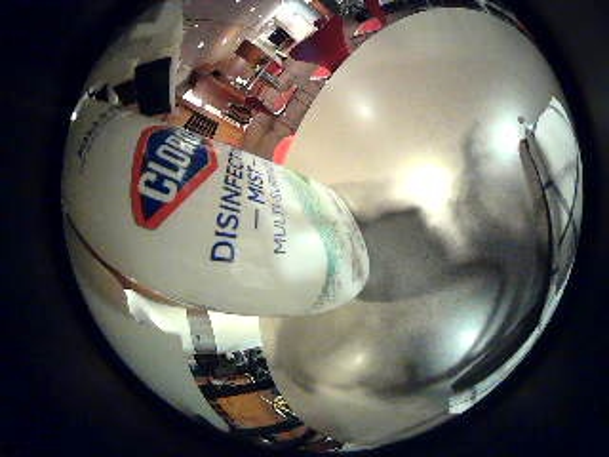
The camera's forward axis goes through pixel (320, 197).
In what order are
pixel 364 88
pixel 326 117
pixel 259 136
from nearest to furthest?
pixel 364 88
pixel 326 117
pixel 259 136

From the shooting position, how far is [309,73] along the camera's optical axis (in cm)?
239.6

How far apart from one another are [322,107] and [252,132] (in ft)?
12.45

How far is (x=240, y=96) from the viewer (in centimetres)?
331.3

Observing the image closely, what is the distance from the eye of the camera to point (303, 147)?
0.19 meters

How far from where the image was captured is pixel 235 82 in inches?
144.87

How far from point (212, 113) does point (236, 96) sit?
859mm

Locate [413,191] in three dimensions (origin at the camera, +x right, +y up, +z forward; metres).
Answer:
(0.061, -0.001, 0.088)

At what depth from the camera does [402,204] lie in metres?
0.09

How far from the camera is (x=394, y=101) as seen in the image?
0.392 ft

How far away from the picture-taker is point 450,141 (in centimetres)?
7.8

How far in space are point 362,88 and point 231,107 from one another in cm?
491.3

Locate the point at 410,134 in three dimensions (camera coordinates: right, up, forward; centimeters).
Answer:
(7.0, 4.6, 10.1)

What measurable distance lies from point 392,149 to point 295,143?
0.488 ft

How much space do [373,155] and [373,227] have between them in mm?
61

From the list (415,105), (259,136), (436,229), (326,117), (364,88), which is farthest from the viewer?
(259,136)

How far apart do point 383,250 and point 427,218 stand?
3.6cm

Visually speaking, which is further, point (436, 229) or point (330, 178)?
point (330, 178)

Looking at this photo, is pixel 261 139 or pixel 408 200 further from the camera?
pixel 261 139

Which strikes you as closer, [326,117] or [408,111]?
[408,111]

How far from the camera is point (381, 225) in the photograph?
9.5 cm

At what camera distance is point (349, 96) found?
0.17 m

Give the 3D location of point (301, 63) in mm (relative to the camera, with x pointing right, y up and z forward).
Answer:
(-539, 3037, 2704)
